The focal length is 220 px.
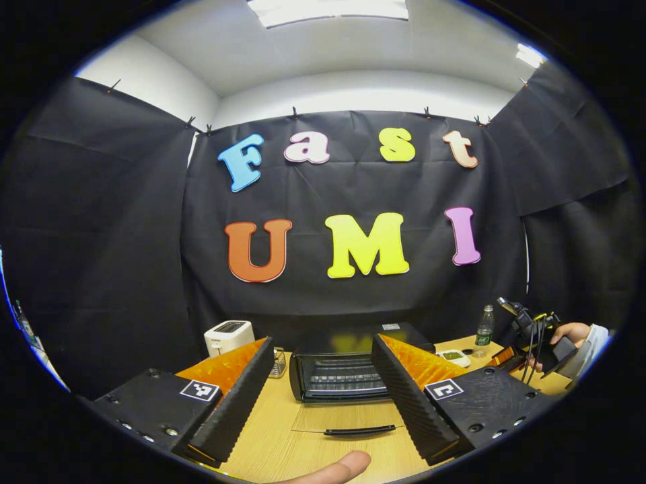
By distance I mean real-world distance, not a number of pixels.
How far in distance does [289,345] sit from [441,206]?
39.17 inches

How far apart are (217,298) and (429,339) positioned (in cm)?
98.7

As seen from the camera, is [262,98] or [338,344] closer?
[338,344]

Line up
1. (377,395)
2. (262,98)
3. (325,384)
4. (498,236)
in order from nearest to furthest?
(377,395) → (325,384) → (498,236) → (262,98)

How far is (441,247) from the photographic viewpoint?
844 mm

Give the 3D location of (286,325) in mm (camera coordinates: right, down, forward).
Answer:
(-152, 400, 836)

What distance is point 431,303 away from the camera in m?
0.805

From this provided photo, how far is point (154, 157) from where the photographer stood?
73.2cm

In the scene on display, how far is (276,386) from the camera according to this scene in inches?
19.26

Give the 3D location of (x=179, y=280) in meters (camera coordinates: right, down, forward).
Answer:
(-0.686, 0.205, 0.847)

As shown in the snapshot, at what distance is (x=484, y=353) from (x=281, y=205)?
41.87 inches

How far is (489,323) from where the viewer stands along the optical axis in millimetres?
481

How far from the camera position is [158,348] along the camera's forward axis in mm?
625

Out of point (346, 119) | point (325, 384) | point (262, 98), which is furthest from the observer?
point (262, 98)

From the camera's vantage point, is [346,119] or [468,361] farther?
[346,119]

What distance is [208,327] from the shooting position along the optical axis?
2.892ft

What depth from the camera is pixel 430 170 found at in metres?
0.916

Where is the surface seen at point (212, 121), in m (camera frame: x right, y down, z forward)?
(-1.005, -1.254, 1.473)

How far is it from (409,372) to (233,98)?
2.378m

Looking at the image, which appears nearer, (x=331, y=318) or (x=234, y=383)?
(x=234, y=383)

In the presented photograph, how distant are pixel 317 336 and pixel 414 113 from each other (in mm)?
1366

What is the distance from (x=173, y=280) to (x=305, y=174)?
2.780ft

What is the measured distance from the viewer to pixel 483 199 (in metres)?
0.834
